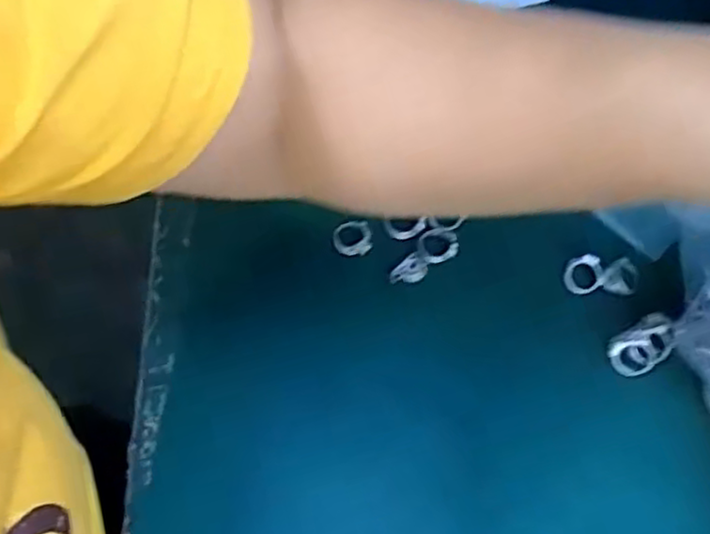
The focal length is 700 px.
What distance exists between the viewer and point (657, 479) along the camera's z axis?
37.3cm

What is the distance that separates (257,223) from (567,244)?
182 mm

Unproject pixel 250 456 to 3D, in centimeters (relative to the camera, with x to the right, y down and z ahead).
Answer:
(-5.6, 10.1, 37.3)

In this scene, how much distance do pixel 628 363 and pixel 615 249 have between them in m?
0.068

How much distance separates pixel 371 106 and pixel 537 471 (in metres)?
0.236

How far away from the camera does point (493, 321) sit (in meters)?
0.407

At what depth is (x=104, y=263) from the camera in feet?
1.360

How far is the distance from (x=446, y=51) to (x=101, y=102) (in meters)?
0.113

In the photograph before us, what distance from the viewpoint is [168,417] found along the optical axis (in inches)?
14.61

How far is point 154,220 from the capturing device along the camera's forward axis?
1.353 feet

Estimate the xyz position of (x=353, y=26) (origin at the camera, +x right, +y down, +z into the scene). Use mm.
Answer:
(0, -84, 246)

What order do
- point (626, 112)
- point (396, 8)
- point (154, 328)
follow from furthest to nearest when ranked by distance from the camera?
point (154, 328)
point (396, 8)
point (626, 112)

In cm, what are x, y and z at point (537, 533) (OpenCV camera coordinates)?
(9.5, 13.8, 36.4)

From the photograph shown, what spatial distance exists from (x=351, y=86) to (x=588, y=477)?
25.5 centimetres

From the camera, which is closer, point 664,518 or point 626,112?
point 626,112

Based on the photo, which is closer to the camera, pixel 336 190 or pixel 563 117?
pixel 563 117

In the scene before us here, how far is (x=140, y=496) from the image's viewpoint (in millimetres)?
355

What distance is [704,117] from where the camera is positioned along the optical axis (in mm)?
193

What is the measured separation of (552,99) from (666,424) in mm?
249

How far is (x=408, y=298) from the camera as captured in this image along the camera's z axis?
40.6 cm

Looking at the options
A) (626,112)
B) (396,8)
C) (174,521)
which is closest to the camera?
(626,112)

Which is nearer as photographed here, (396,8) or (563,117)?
(563,117)

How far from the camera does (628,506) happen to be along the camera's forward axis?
36.9 cm
